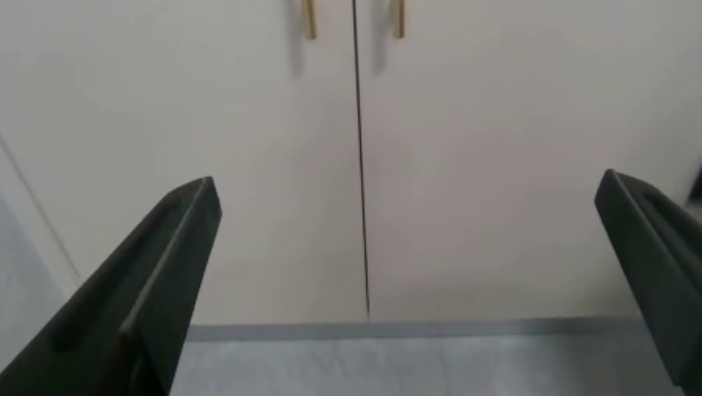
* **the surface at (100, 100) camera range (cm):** 55.4
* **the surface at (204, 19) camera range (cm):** 50.0
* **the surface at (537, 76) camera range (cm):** 53.2
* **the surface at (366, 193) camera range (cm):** 63.9
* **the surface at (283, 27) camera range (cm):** 50.4
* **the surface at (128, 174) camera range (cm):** 61.5
